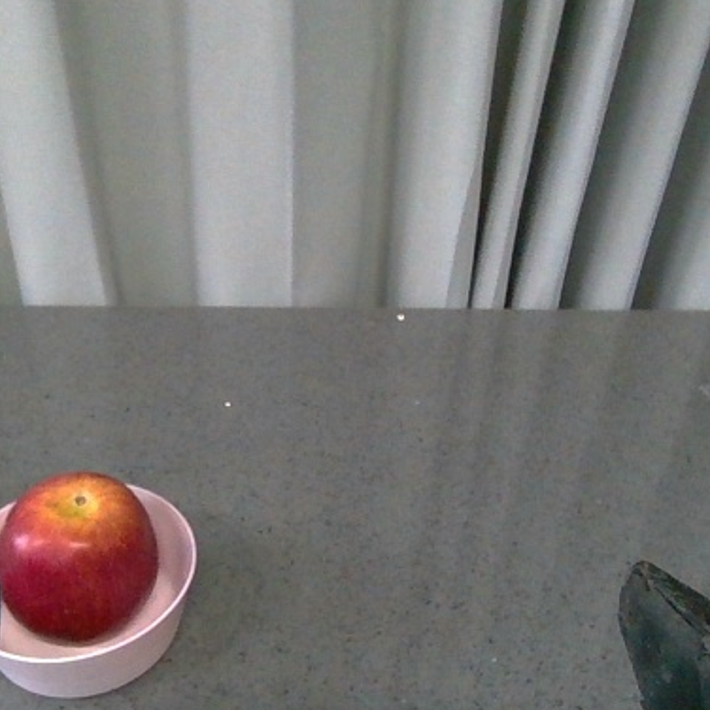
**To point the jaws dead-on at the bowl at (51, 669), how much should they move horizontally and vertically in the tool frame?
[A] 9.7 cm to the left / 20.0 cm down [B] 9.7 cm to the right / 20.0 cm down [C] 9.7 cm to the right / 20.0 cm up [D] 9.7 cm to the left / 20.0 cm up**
A

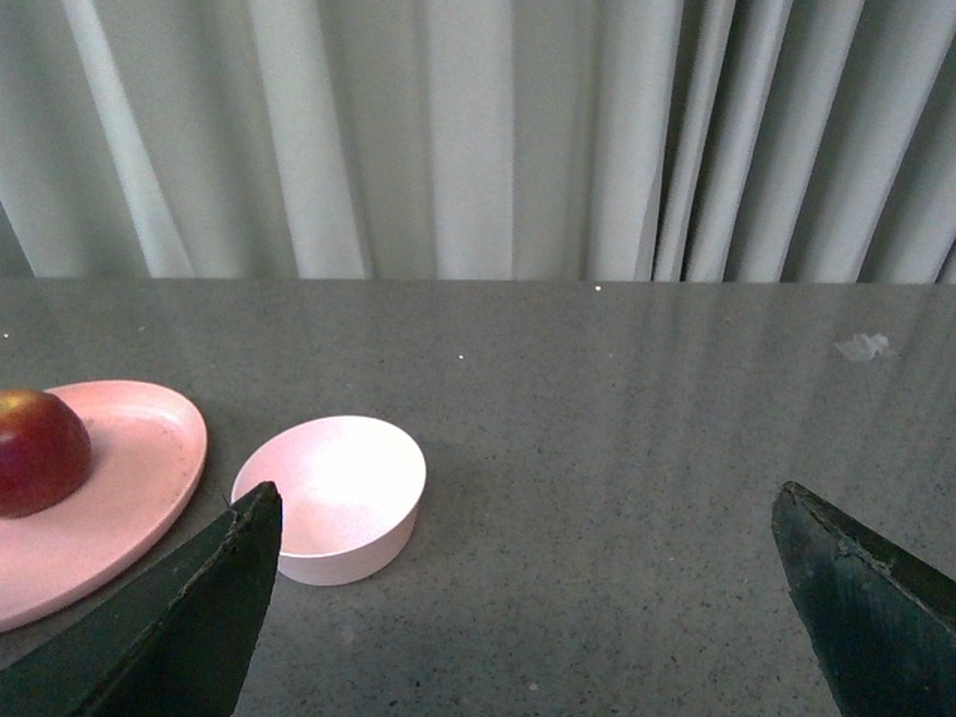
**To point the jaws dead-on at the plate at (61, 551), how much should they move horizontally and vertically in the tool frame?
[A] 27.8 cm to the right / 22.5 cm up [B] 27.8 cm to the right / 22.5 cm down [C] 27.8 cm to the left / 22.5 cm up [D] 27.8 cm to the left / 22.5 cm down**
D

